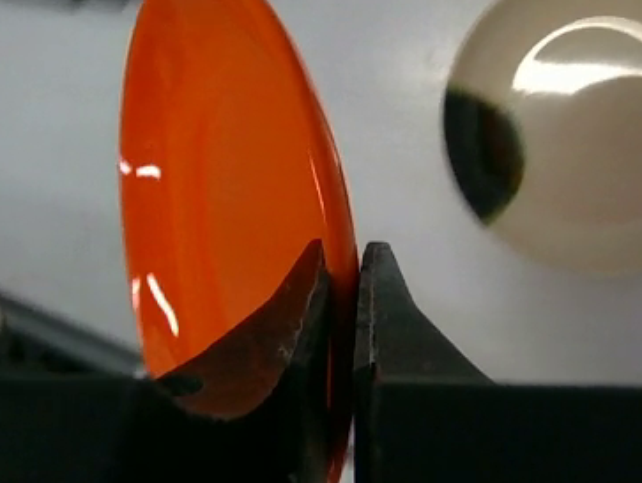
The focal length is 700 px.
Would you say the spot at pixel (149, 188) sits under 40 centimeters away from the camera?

Yes

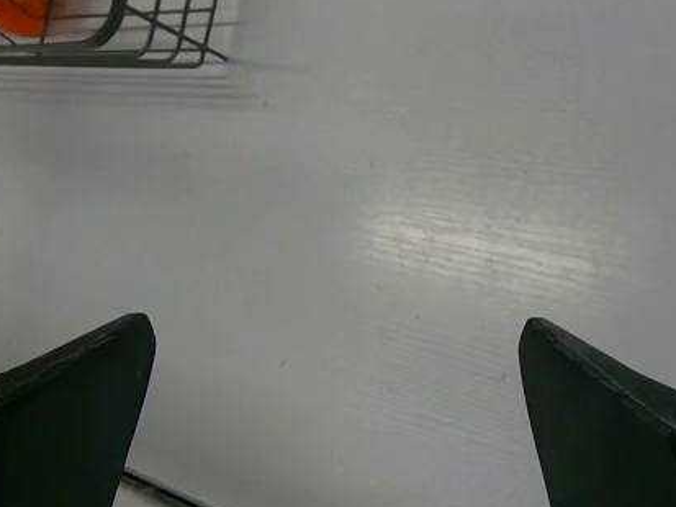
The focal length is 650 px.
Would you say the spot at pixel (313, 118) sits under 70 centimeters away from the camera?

Yes

